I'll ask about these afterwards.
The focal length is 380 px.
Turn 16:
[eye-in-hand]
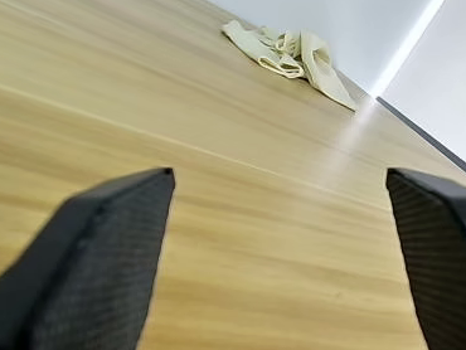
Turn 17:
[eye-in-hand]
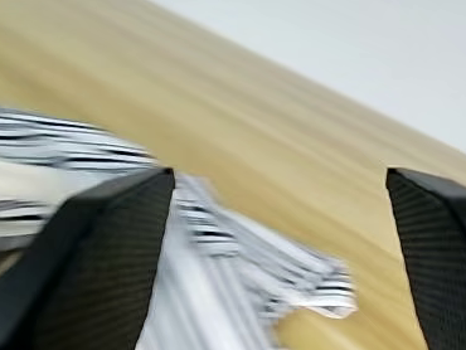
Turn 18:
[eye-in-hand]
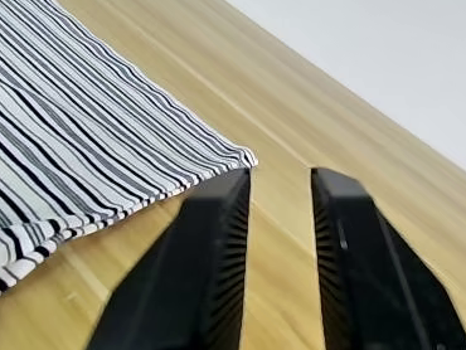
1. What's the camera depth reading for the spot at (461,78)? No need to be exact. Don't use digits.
Five hundred fifty-one millimetres
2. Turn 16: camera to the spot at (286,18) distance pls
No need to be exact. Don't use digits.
Seven hundred forty-seven millimetres
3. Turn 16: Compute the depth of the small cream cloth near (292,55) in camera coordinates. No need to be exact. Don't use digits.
Six hundred seventy millimetres
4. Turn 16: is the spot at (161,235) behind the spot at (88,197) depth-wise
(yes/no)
Yes
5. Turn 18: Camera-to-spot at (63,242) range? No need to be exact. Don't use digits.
One hundred eighty millimetres
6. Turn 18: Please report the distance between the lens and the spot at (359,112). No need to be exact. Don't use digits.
Five hundred seventy-six millimetres
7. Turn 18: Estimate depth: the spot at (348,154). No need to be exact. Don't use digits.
Four hundred thirty-eight millimetres
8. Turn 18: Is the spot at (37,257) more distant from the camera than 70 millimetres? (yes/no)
Yes
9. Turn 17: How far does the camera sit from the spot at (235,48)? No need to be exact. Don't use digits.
Seven hundred forty millimetres
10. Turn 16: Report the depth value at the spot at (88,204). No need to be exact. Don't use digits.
Sixty-nine millimetres
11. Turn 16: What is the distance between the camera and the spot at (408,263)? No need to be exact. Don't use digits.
Eighty-nine millimetres
